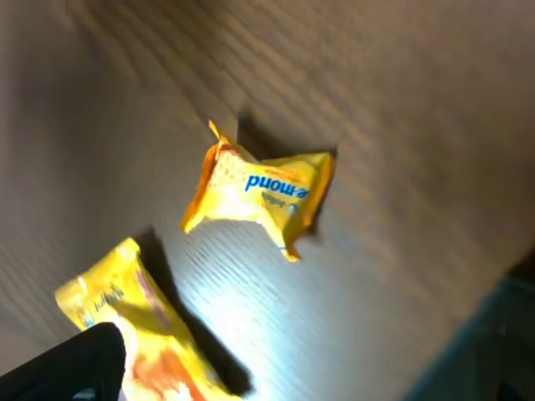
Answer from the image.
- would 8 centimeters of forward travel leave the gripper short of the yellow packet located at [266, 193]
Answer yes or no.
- yes
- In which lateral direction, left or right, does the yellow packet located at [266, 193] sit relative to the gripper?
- left
